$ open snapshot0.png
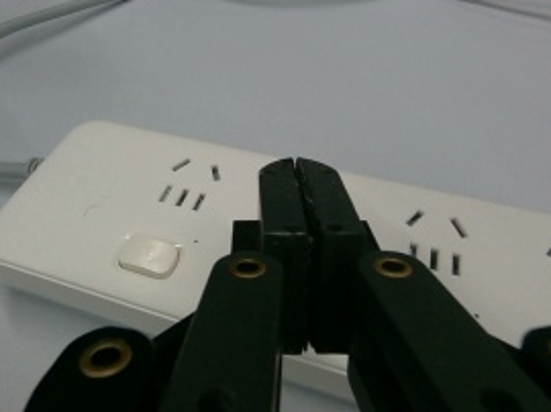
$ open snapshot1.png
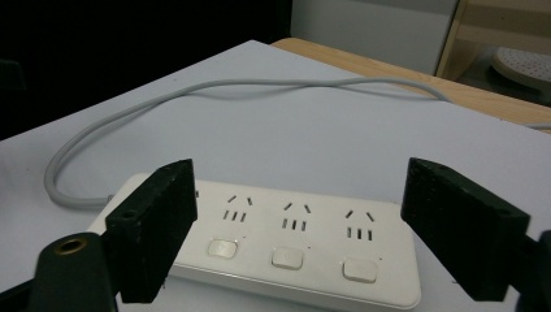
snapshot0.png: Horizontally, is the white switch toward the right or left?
Left
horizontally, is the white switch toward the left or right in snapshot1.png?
Right
